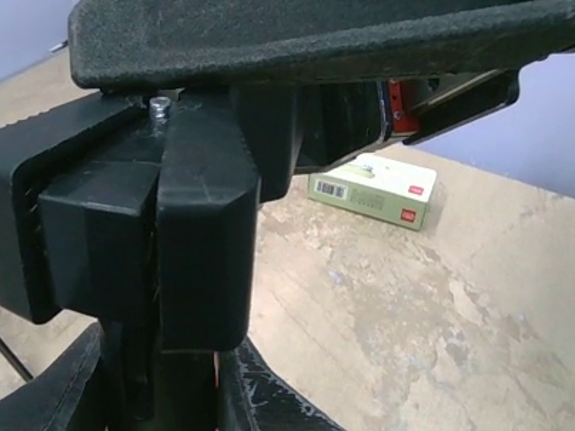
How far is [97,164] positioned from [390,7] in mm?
52

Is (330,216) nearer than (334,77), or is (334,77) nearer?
(334,77)

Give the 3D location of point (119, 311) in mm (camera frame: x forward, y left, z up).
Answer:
(86, 25, -14)

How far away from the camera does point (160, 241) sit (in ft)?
0.247

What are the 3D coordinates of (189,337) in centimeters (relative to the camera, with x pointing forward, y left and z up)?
(8.3, 1.4, -1.7)

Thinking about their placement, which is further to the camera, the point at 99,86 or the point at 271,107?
the point at 271,107

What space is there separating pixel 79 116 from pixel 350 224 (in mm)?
510

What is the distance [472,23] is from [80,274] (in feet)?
0.222

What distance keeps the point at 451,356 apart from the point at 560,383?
76mm

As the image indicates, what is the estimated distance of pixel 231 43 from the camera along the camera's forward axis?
0.312 ft

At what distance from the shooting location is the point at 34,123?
8.9 centimetres

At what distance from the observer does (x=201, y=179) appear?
7.8cm

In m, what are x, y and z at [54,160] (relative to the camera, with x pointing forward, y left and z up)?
(0.084, 0.033, 0.008)

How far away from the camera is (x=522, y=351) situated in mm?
491

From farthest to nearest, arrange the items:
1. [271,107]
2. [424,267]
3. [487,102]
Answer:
[424,267]
[487,102]
[271,107]

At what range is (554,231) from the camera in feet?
2.035

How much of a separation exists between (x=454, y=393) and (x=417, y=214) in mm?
186

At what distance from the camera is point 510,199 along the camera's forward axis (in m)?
0.658

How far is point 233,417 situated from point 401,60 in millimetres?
61

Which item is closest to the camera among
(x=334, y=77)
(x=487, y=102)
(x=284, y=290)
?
(x=334, y=77)

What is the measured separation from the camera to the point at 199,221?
74 mm

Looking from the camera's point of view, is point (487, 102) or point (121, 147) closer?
point (121, 147)

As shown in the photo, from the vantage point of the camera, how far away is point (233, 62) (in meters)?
0.094
